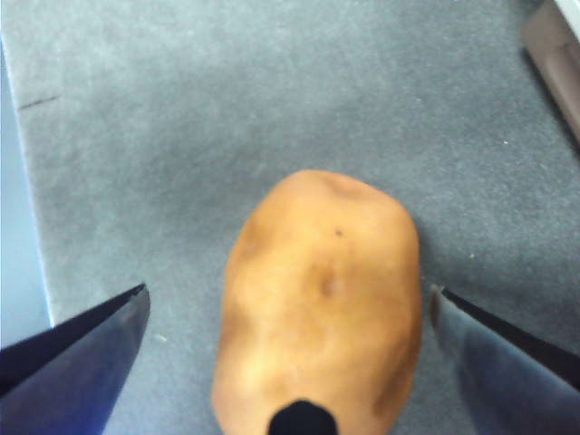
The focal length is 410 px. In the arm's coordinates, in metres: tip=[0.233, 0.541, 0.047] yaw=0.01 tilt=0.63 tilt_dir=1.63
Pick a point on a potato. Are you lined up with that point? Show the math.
Potato: pixel (322, 300)
Where the gripper would land if lowered straight down: (296, 294)
Error right in the image ≈ 0.007 m
Error up in the image ≈ -0.003 m
Image right, in the arm's axes = (cos(yaw), sin(yaw)) = (cos(0.01), sin(0.01)) = (1.000, 0.010)
Image up, in the arm's axes = (-sin(yaw), cos(yaw)) = (-0.010, 1.000)
Move = error right · image right + error up · image up = 0.007 · (1.000, 0.010) + (-0.003) · (-0.010, 1.000) = (0.007, -0.003) m
Target = tip + move = (0.233, 0.541) + (0.007, -0.003) = (0.240, 0.538) m
Length of the move = √(0.007² + (-0.003)²) = 0.008 m
Lined up (within 0.02 m)? 0.008 < 0.02, so yes
